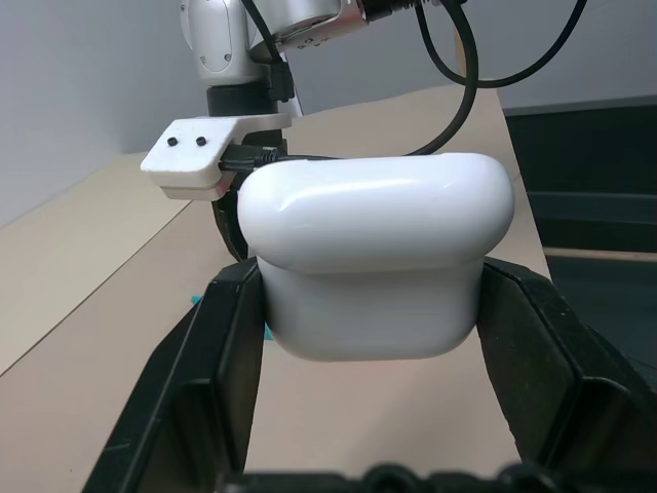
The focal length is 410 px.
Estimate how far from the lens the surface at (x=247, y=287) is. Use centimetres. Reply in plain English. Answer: The surface at (x=247, y=287) appears at a camera distance of 8.1 centimetres.
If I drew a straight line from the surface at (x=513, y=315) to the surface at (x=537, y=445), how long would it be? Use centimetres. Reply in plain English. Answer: Going straight from the surface at (x=513, y=315) to the surface at (x=537, y=445) covers 2.2 centimetres.
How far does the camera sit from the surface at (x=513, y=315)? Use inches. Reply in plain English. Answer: Looking through the camera, the surface at (x=513, y=315) is about 3.0 inches away.
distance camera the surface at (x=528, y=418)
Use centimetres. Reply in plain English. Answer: The estimated depth of the surface at (x=528, y=418) from the camera is 7.0 centimetres.
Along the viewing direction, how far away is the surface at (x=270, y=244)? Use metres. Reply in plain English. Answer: From the viewpoint of this photo, the surface at (x=270, y=244) is 0.073 metres away.
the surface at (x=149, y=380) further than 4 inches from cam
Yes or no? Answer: No
